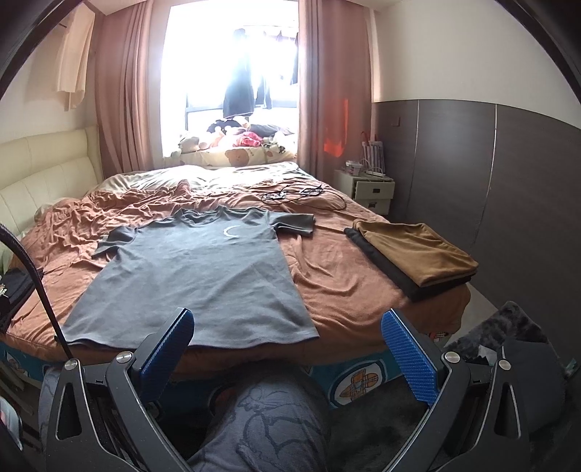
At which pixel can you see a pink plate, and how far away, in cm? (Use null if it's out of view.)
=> null
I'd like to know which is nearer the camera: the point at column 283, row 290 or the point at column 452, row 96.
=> It looks like the point at column 283, row 290 is nearer.
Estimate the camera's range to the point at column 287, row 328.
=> Its depth is about 36.9 centimeters.
